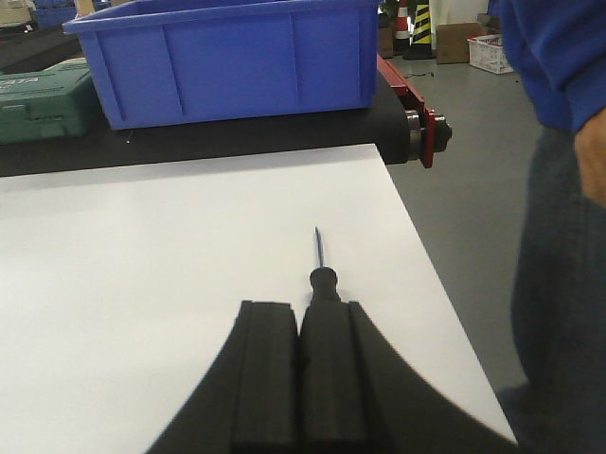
How far is the black-handled screwdriver at (321, 280) from where the picture was taken? Answer in a sentence.
Answer: I'd say 0.41m.
Which is farther from the spot the photo was taken from, the surface at (145, 397) or the surface at (241, 158)? Tell me briefly.
Answer: The surface at (241, 158), I'd say.
How far away does the surface at (351, 309) sit from the point where this was shot? Tell me briefly.
Answer: Maybe 0.11m.
How far off is the surface at (325, 421) from whoever took this picture? Answer in a sentence.
Answer: The surface at (325, 421) sits about 0.07m away.
Tell me the distance between the camera and the surface at (376, 178). Tell me briefly.
Answer: 0.64m from the camera.
How do the surface at (207, 276) and the surface at (220, 101) compare, which is closer to the camera? Tell me briefly.
Answer: The surface at (207, 276), I think.
